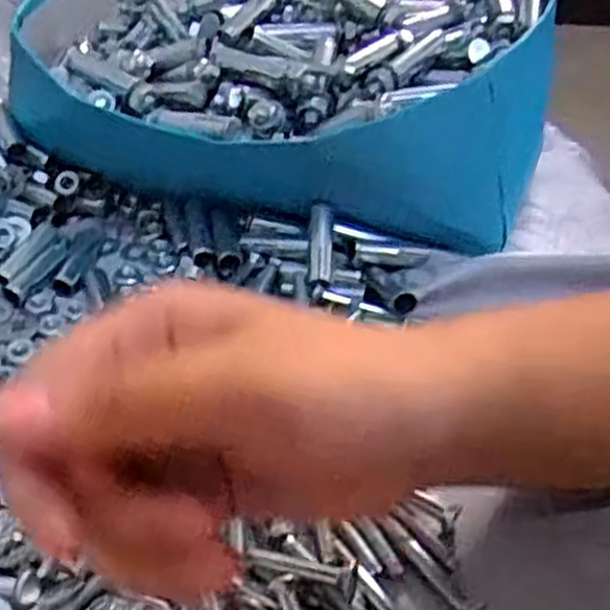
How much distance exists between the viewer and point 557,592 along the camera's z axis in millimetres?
275

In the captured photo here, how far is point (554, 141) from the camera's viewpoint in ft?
1.620

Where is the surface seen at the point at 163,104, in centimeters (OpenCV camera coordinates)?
(-6.5, -9.2, 36.5)

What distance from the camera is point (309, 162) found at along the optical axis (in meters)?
0.353

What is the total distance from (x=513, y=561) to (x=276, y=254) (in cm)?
17.5

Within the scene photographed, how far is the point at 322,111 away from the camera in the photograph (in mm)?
364

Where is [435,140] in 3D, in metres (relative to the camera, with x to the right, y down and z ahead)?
(0.057, -0.073, 0.359)

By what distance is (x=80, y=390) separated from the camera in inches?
6.56

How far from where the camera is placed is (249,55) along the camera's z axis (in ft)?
1.221

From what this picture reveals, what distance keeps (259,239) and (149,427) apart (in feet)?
0.752

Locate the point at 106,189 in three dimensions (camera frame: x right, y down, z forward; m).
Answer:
(-0.108, -0.063, 0.426)

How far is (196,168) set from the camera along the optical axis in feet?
1.228

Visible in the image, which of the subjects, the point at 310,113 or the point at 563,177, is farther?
the point at 563,177

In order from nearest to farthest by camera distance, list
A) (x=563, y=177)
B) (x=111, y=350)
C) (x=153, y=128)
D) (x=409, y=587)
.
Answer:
(x=111, y=350) → (x=409, y=587) → (x=153, y=128) → (x=563, y=177)

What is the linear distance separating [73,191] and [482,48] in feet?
0.712

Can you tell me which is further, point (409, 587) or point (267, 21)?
point (267, 21)

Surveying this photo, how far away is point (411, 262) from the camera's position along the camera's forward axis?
0.385 meters

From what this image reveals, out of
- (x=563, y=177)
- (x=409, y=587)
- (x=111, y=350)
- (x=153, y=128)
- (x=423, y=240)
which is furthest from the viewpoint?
(x=563, y=177)

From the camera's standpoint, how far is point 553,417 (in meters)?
0.245

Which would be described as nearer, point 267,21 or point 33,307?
point 33,307

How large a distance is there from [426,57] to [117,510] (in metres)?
0.295

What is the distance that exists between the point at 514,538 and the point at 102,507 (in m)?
0.170
